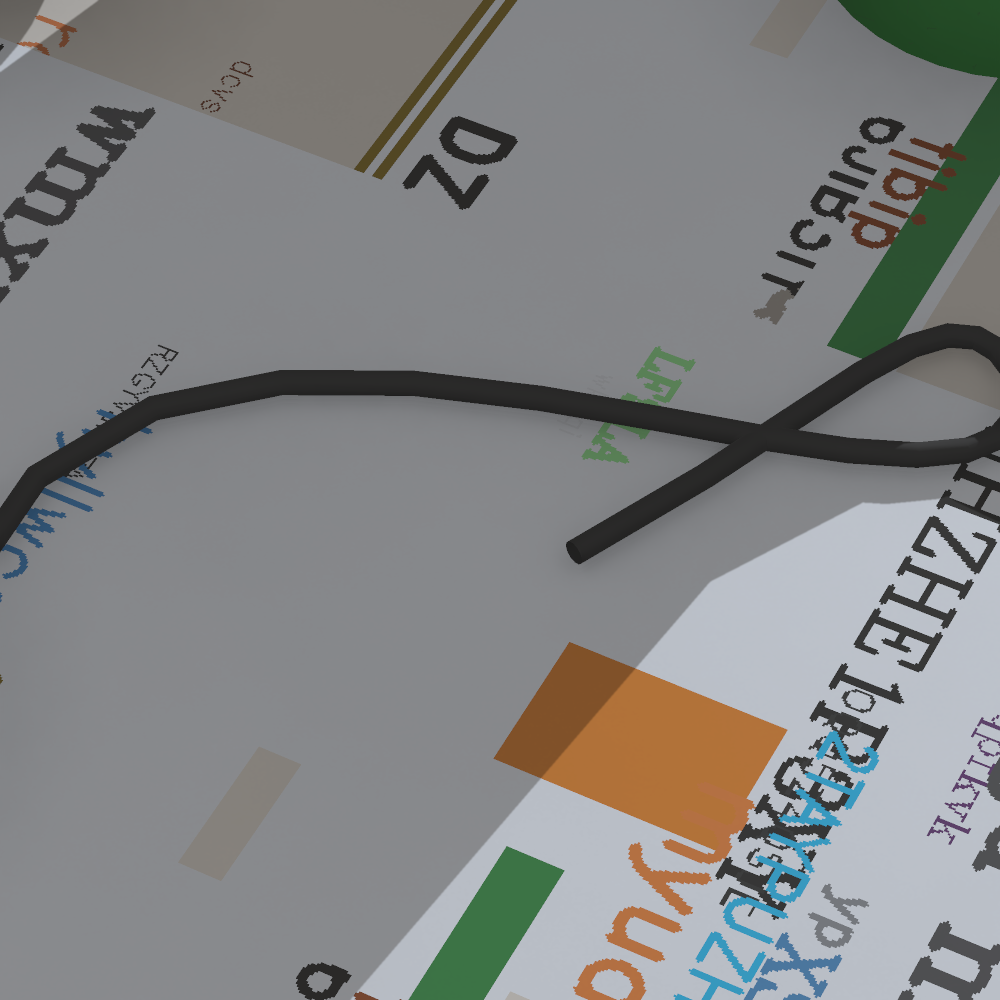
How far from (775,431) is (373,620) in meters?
0.088

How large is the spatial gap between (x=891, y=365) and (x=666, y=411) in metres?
0.047

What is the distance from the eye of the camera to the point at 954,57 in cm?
91.2

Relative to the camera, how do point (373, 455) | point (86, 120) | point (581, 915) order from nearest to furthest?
point (581, 915) → point (373, 455) → point (86, 120)

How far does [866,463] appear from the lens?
840 mm

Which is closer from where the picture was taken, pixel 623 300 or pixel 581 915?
pixel 581 915

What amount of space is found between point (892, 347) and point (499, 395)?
7.8cm

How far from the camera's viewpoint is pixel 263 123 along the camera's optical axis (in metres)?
0.903

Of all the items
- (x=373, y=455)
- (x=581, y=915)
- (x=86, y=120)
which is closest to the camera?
(x=581, y=915)

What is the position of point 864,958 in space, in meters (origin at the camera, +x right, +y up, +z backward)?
(0.064, -0.081, -0.767)

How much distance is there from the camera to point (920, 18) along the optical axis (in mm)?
909

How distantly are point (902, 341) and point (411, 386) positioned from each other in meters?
0.097

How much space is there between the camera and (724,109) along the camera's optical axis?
0.906 m

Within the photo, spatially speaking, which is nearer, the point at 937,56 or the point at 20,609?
the point at 20,609

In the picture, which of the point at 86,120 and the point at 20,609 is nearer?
the point at 20,609

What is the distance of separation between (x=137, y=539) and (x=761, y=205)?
15.2 centimetres

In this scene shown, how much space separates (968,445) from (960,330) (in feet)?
0.099

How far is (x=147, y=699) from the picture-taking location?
804mm

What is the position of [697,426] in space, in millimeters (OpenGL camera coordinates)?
(38, 14, -843)

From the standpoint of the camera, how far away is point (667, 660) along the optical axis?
81.1 cm

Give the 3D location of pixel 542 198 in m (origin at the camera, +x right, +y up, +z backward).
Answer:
(0.009, 0.062, -0.889)

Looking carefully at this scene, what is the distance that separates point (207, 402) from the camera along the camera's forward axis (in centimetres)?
84.8

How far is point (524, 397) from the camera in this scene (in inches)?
33.38
